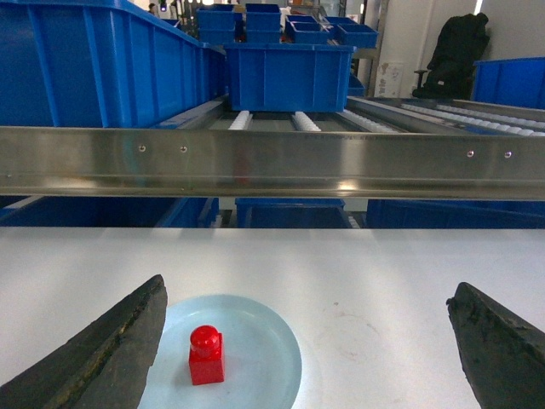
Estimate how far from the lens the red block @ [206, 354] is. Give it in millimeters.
312mm.

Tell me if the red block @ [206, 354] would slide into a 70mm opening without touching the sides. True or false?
True.

